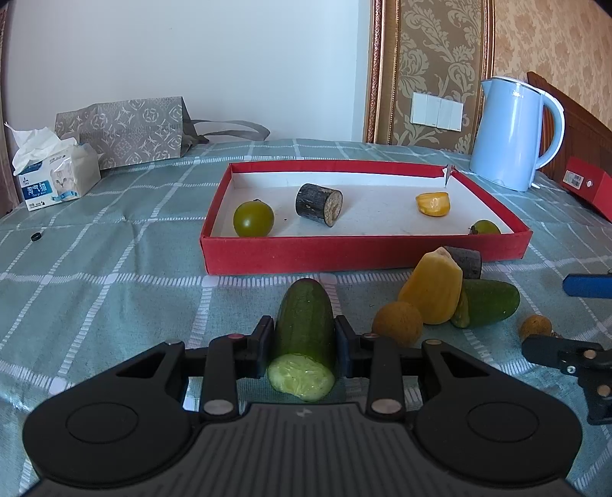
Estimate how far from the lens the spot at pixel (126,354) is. I'd say 14.3 centimetres.
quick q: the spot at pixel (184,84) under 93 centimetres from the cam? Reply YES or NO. YES
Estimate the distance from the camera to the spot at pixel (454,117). Around 68.0 centimetres.
